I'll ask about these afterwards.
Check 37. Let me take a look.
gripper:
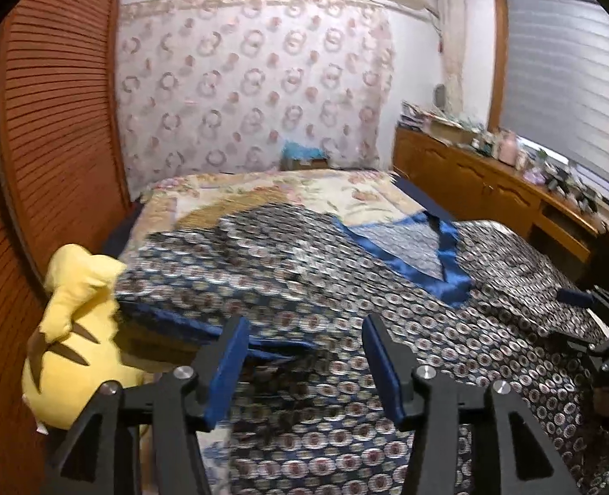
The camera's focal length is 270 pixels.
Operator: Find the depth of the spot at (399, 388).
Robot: ~70 mm.
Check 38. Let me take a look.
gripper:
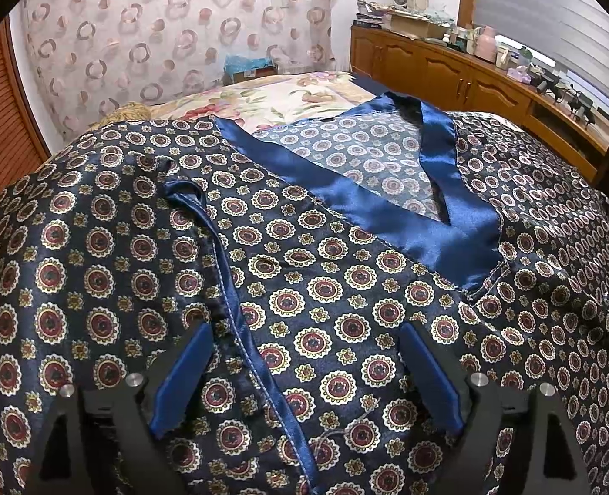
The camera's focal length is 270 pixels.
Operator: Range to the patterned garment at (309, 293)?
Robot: ~131 mm.
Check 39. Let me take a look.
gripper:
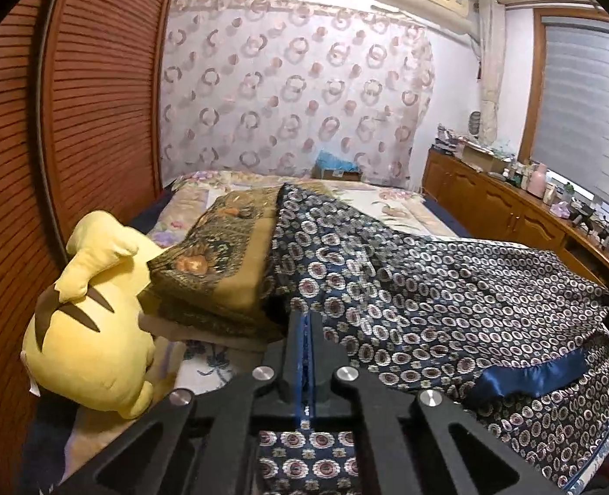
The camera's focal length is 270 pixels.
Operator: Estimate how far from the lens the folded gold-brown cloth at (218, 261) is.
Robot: ~217 mm.
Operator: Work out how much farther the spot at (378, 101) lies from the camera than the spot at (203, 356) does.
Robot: ~1632 mm.
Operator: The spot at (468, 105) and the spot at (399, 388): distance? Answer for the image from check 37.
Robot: ~2386 mm.
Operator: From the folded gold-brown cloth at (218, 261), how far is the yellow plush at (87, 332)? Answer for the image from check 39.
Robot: ~255 mm.
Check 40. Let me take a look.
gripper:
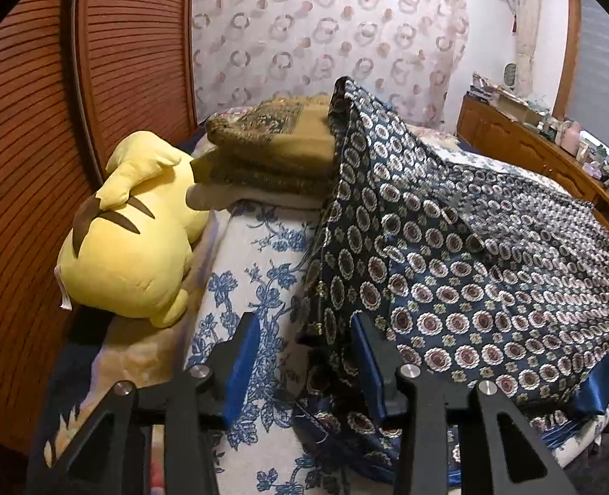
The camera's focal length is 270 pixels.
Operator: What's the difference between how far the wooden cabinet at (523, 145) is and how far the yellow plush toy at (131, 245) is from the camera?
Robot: ~884 mm.
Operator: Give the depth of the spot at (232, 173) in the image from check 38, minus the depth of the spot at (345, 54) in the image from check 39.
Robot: -1435 mm.
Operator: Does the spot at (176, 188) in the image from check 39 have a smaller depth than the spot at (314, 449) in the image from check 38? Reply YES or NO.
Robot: NO.
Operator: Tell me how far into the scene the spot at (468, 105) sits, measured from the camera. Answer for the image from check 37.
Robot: ~1660 mm.
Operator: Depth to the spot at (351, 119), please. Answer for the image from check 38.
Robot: ~239 mm.
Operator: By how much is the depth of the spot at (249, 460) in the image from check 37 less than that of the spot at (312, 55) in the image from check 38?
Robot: 1471 mm.
